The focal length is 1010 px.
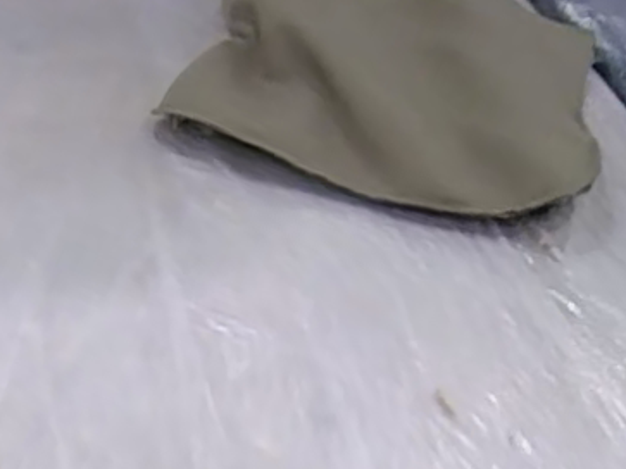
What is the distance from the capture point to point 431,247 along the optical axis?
81.8 cm

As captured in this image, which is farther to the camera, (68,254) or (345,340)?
(68,254)

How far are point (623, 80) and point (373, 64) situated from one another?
304mm

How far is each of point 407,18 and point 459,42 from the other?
0.277 ft

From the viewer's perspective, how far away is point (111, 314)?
75.4 cm

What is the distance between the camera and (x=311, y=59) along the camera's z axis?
3.289 ft

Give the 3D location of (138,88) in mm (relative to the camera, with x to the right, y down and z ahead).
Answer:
(-182, -153, 1054)

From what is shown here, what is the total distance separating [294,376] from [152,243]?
7.38 inches

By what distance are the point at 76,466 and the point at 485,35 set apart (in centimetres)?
64.0

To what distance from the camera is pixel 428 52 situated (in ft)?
3.665

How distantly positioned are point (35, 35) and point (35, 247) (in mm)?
479

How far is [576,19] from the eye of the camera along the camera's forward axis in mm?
1220

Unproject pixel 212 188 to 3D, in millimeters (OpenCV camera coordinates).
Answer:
(-88, -40, 890)

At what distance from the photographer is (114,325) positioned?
0.744 m

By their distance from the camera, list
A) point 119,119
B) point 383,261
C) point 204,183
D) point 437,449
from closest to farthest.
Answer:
point 437,449
point 383,261
point 204,183
point 119,119

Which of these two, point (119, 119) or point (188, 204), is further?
point (119, 119)

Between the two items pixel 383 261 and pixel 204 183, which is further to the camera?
pixel 204 183

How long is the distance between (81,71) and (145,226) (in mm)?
342

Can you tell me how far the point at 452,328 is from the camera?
2.412ft

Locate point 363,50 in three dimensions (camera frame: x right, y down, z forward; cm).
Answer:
(4.9, -17.9, 98.0)

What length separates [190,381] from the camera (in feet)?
2.311

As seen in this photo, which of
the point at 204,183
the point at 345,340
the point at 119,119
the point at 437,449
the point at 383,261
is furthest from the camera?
the point at 119,119

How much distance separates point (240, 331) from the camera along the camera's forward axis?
0.740 metres
